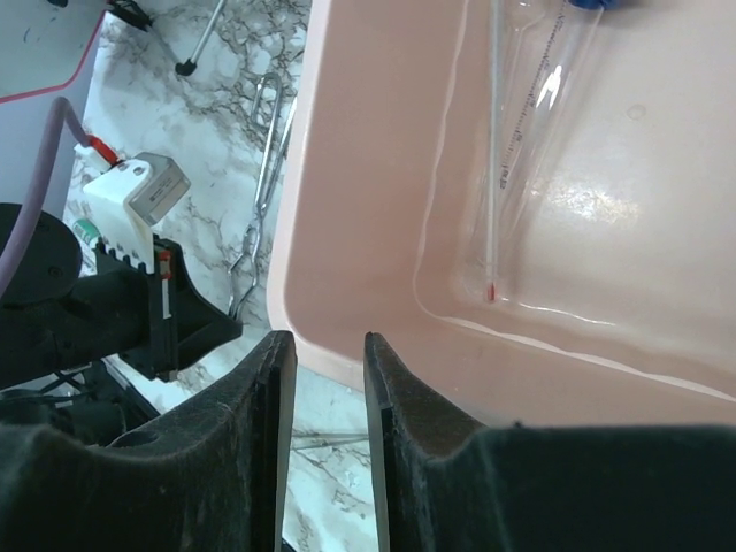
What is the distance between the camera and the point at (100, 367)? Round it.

Looking through the camera, the point at (100, 367) is about 22 in away.

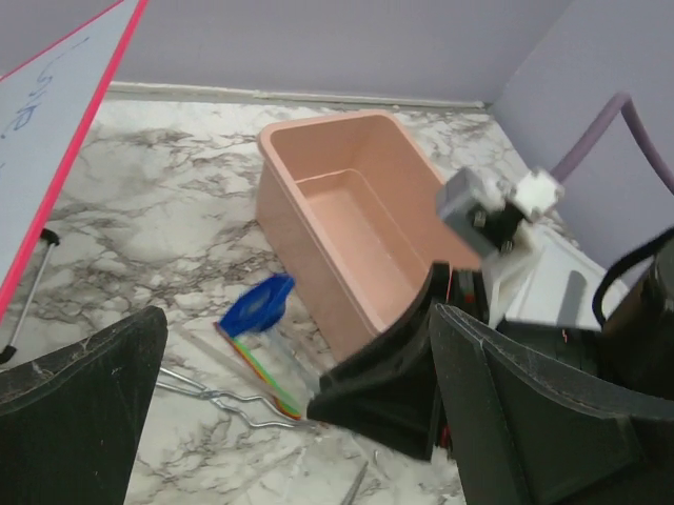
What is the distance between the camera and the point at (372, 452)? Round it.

Looking through the camera, the point at (372, 452) is about 20 in away.

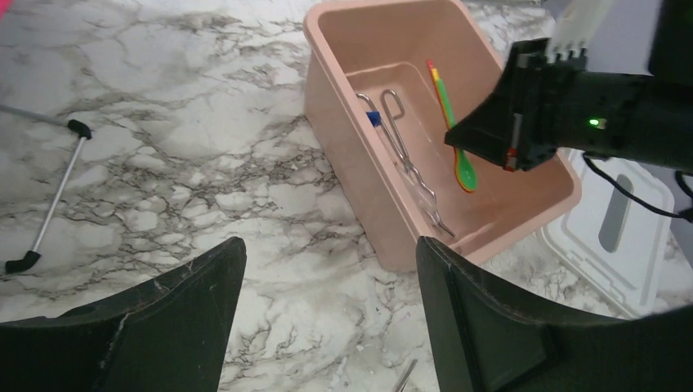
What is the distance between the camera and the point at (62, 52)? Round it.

Looking through the camera, the point at (62, 52) is about 16 in away.

